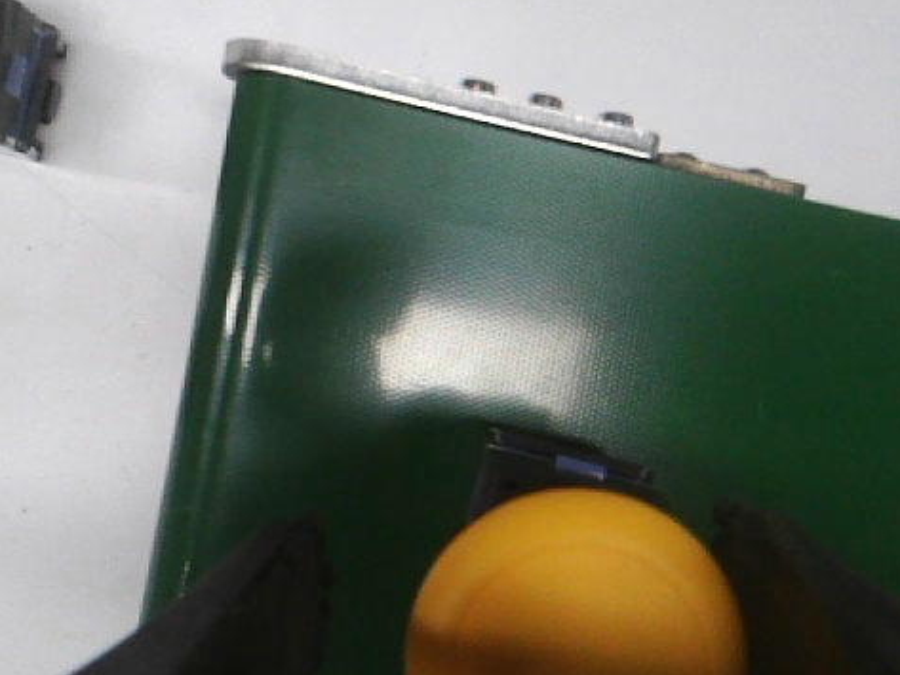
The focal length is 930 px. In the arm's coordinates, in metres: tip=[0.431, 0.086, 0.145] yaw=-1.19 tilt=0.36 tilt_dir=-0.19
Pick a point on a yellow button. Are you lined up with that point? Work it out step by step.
Yellow button: at (577, 636)
Where the gripper would land: (514, 631)
Offset right in the image ≈ 0.004 m
Offset up in the image ≈ 0.004 m
Image right, in the arm's axes = (cos(yaw), sin(yaw)) = (cos(-1.19), sin(-1.19)) = (0.372, -0.928)
Image up, in the arm's axes = (-sin(yaw), cos(yaw)) = (0.928, 0.372)
Move = offset right * image right + offset up * image up = 0.004 * (0.372, -0.928) + 0.004 * (0.928, 0.372) = (0.005, -0.002) m
New position = tip + move = (0.431, 0.086) + (0.005, -0.002) = (0.436, 0.084) m
Length of the move = sqrt(0.005^2 + (-0.002)^2) = 0.005 m
Lined up (within 0.02 m)? 0.005 < 0.02, so yes
